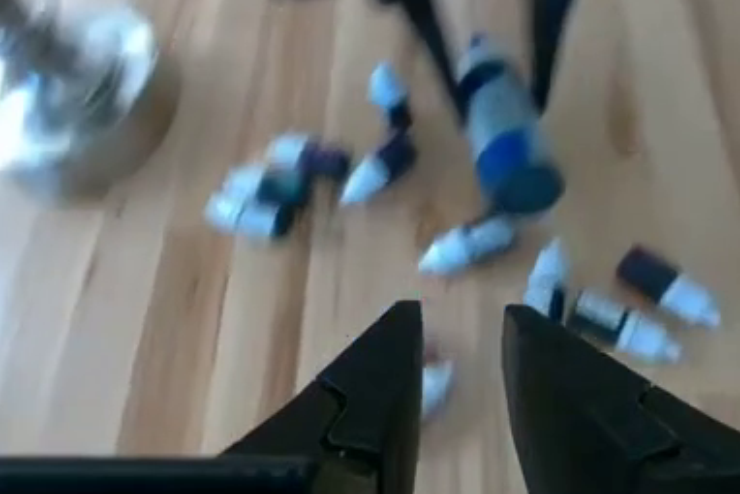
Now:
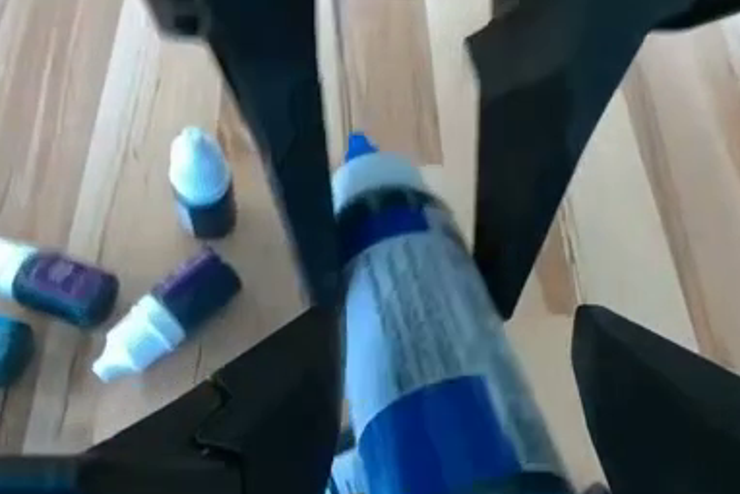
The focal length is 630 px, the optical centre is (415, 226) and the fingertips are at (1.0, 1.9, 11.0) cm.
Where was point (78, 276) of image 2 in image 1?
[329, 154]
